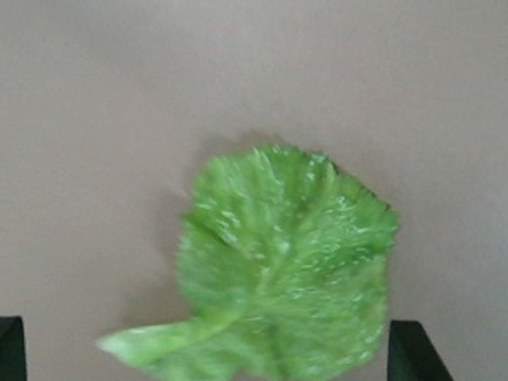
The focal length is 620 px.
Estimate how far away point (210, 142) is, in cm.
33.3
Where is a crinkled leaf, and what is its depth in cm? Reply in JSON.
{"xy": [288, 237], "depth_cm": 32.5}
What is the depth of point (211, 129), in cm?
33.3
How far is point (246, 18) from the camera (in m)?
0.325
